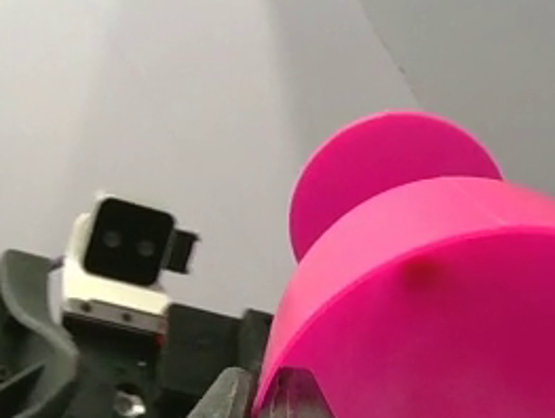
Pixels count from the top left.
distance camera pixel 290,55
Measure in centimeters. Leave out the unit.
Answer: 98.7
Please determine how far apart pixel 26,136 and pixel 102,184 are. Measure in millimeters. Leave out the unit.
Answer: 89
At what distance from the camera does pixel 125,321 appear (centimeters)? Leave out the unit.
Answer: 39.1
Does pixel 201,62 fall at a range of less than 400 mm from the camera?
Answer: No.
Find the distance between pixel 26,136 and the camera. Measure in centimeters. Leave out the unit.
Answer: 86.6
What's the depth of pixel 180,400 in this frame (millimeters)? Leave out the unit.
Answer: 380
